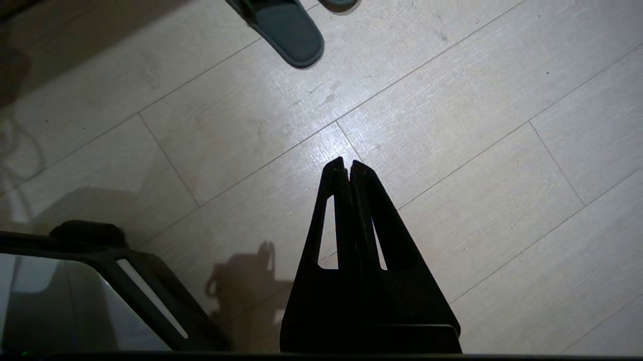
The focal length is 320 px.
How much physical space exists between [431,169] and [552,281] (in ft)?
1.047

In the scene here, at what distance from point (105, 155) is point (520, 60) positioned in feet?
2.561

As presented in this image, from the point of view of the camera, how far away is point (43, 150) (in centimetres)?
54.8

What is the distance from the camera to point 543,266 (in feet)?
2.003

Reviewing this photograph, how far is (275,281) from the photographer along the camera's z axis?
0.570m

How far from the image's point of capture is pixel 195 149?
568 millimetres

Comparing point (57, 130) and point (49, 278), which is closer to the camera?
point (49, 278)

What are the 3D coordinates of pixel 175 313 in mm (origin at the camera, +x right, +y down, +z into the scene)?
(-176, 159, 384)

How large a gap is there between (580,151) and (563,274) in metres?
0.241

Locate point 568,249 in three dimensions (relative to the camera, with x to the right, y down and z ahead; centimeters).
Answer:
(47.2, 13.3, 61.5)

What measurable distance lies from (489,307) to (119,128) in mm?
740

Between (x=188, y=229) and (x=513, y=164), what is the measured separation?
607mm

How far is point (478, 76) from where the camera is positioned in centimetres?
61.0

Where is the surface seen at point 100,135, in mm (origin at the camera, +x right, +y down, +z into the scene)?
(-385, -79, 556)

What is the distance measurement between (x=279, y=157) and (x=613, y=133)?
65.2 cm

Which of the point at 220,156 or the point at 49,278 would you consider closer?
the point at 49,278

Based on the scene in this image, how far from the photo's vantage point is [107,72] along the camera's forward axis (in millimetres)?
560

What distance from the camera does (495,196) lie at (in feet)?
1.990

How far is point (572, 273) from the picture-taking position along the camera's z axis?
61.4 centimetres

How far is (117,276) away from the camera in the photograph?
1.073 ft
